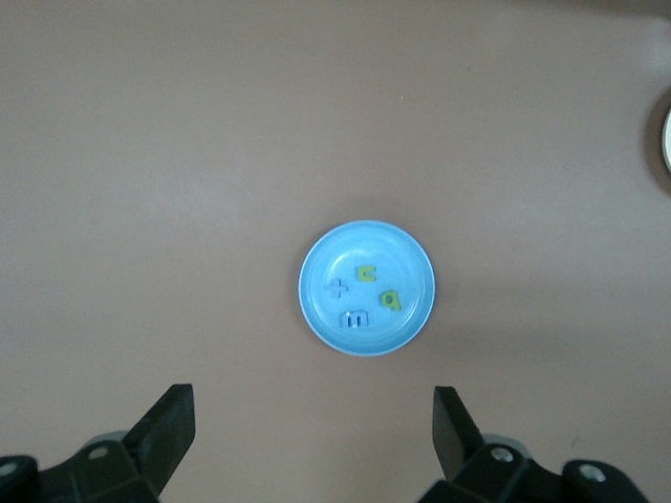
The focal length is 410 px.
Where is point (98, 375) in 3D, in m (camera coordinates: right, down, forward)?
(-0.372, 0.185, 0.622)

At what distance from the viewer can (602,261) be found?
2.045ft

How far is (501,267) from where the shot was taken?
2.038ft

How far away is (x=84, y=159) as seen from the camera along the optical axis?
1.981 ft

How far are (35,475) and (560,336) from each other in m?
0.679

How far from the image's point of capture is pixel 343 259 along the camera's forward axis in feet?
2.008

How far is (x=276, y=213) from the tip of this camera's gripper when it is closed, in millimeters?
473

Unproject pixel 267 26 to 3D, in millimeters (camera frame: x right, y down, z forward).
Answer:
(-105, -340, 597)

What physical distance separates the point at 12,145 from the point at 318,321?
52.7 centimetres

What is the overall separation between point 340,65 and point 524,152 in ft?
1.007

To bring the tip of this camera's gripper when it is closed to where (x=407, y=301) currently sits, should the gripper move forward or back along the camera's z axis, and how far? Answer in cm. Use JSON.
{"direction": "forward", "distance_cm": 45.1}

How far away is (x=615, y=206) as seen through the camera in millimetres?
619

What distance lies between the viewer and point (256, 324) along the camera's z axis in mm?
621

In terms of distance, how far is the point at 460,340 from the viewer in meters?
0.626

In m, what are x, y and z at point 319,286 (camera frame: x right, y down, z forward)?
(-0.029, 0.046, 0.612)

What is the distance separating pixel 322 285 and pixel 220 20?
421 millimetres

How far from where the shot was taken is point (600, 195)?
61.7cm

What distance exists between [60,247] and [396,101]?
0.554 m

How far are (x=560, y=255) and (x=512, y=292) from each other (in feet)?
0.309

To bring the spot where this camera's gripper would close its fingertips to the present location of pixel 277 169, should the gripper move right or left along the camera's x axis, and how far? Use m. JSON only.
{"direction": "left", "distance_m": 0.082}

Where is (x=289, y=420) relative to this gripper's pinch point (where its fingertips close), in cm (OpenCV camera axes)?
(-6.6, 19.4, 46.6)

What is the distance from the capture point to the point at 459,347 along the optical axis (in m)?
0.627
